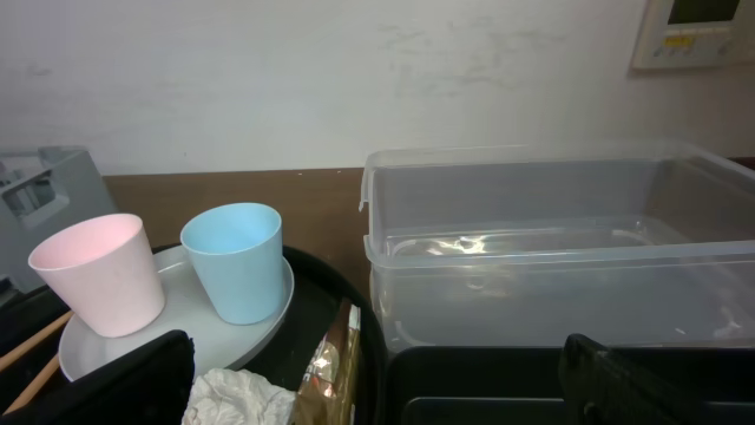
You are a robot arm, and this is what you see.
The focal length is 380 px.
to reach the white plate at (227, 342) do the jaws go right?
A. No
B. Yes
A
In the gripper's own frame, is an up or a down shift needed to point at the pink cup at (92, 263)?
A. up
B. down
B
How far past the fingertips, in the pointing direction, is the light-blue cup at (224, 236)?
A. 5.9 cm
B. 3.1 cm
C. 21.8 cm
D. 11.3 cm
C
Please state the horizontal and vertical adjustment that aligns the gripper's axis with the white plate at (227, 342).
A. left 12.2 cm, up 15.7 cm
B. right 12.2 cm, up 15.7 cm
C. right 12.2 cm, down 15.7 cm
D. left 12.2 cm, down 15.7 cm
D
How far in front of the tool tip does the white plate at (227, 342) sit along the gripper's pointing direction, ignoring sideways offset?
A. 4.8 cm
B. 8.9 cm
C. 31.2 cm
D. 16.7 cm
D
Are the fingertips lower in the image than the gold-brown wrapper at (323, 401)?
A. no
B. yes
A
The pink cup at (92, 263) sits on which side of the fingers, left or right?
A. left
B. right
A
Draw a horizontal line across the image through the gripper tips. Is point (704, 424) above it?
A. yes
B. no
B
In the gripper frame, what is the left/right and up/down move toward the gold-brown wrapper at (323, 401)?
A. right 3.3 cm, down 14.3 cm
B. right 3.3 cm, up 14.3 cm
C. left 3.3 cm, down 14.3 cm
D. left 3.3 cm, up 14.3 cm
C
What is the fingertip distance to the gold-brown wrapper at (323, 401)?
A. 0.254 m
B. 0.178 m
B
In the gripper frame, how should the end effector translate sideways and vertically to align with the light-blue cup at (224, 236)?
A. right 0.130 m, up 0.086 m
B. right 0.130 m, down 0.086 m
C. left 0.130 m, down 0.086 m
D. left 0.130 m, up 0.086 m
C
